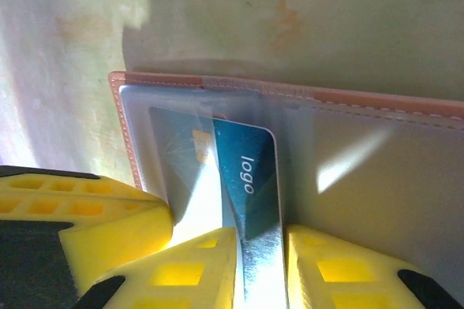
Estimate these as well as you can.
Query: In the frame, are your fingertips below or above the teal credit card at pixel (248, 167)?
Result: below
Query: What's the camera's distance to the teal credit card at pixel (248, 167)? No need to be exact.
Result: about 3 in
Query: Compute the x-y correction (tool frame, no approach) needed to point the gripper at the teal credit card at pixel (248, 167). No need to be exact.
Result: left by 0 in, up by 1 in
